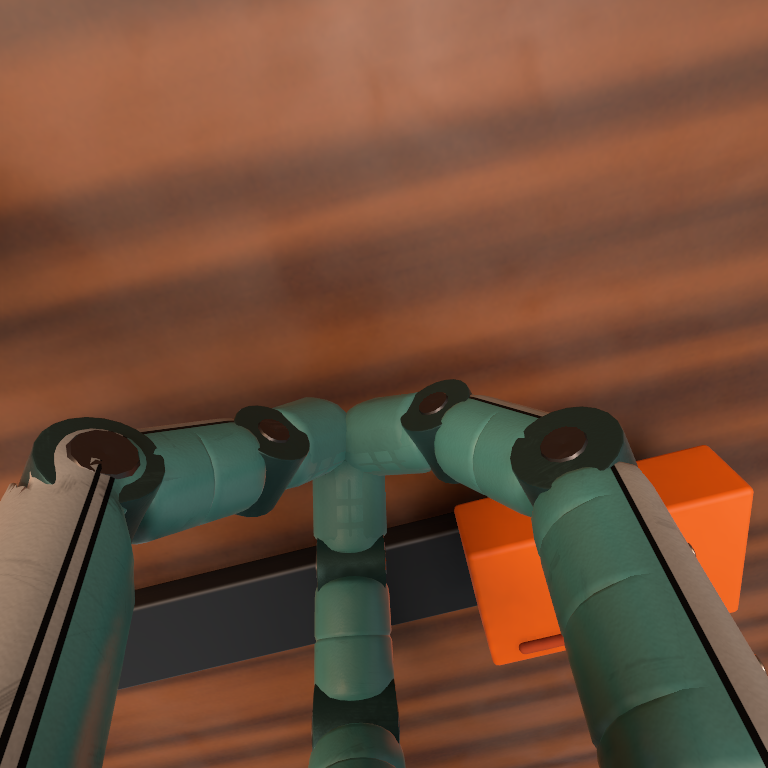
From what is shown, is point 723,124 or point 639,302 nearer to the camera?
point 723,124

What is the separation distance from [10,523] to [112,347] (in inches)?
4.89

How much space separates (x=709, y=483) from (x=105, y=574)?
17.0 cm

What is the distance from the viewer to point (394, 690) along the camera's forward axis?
116 millimetres

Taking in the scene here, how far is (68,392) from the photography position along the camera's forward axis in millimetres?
184

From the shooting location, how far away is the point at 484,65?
14.5 cm

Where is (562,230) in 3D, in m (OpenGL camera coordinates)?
(0.058, 0.050, -0.169)

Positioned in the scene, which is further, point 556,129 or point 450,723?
point 450,723

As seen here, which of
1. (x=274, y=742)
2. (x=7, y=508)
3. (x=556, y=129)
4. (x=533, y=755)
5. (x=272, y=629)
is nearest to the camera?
(x=7, y=508)

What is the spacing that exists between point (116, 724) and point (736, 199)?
369 millimetres

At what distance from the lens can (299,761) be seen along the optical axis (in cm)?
31.2

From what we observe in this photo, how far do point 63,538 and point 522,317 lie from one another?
154 millimetres

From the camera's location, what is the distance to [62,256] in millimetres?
161

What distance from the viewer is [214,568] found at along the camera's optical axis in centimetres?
23.0

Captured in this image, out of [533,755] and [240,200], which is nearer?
[240,200]

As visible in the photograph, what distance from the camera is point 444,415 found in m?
0.108

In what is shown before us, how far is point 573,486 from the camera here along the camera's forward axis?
0.248 ft

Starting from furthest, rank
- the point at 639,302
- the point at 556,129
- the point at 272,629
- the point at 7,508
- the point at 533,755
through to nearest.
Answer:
the point at 533,755
the point at 272,629
the point at 639,302
the point at 556,129
the point at 7,508

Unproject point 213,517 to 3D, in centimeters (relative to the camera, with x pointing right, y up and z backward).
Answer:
(-3.1, -2.4, -9.5)

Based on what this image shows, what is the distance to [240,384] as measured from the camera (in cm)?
18.7

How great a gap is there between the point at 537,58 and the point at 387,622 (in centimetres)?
15.4

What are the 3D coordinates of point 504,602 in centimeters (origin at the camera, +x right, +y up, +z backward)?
(4.0, -7.3, -17.5)

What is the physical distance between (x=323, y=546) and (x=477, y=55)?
0.451 ft
